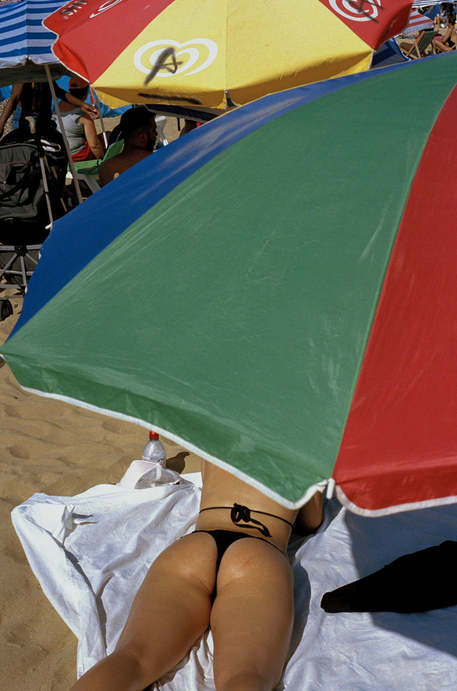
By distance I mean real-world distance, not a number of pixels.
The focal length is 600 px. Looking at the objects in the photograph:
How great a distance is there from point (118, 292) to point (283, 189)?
484 millimetres

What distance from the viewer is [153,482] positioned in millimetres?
3237

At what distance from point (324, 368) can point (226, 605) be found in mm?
1200

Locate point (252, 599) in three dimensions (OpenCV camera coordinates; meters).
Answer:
(0.08, 0.85, 1.99)

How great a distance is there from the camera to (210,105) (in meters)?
3.13

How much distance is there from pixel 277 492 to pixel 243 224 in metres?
0.69

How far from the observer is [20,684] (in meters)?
2.19

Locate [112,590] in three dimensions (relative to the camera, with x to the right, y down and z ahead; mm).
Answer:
(-496, 1048, 2547)

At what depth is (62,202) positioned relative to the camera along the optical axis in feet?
19.1

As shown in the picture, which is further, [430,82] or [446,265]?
[430,82]

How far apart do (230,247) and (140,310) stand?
26 cm

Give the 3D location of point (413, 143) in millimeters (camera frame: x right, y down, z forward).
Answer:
(441, -479, 1432)

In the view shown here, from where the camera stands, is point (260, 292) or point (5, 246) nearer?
point (260, 292)

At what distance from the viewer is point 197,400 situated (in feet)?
3.97

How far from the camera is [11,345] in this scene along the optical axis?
4.86ft

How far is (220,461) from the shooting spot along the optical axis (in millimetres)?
1159

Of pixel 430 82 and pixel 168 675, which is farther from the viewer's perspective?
pixel 168 675

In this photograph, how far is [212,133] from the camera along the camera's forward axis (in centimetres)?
192

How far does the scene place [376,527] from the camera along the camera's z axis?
9.57ft

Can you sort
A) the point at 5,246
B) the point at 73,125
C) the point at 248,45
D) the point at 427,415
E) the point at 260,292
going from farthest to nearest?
the point at 73,125, the point at 5,246, the point at 248,45, the point at 260,292, the point at 427,415

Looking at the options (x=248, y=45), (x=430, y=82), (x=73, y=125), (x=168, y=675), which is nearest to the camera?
(x=430, y=82)

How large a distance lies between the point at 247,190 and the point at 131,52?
6.81 feet

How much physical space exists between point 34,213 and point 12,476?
3.05m
